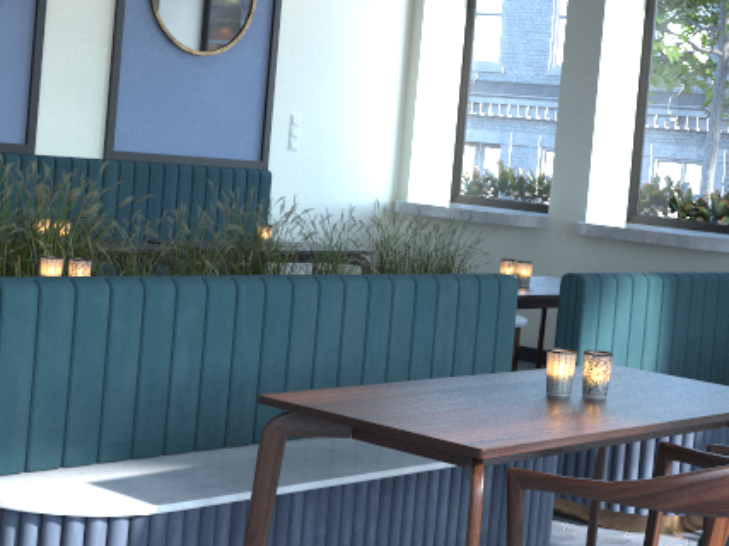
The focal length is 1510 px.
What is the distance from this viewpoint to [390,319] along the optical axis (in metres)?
4.95

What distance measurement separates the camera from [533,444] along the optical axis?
3296 mm

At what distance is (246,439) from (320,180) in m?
6.12

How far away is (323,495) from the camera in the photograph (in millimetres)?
4225

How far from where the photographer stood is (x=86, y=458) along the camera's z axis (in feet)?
13.6

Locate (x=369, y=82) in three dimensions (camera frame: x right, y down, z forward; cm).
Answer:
(4, -136, 1081)

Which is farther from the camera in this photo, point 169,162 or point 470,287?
point 169,162

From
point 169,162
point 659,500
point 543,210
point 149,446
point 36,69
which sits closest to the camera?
point 659,500

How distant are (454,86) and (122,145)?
295cm

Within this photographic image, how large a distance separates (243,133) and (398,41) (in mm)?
1590

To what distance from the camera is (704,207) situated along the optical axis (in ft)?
32.4

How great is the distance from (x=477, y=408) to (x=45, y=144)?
229 inches

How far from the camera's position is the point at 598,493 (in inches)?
122

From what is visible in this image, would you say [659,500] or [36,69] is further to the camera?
[36,69]

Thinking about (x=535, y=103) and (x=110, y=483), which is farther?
(x=535, y=103)

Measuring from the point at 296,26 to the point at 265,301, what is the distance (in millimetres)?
5953

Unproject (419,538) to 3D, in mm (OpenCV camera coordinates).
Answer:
(165, 786, 4534)

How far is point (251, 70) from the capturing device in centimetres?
1001

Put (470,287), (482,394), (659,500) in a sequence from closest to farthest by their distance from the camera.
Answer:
(659,500) < (482,394) < (470,287)

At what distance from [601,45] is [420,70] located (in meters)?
1.63

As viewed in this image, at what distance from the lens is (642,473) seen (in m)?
5.63

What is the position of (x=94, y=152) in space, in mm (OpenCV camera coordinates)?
(-1596, -722, 9226)

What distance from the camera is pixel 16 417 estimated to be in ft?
13.1
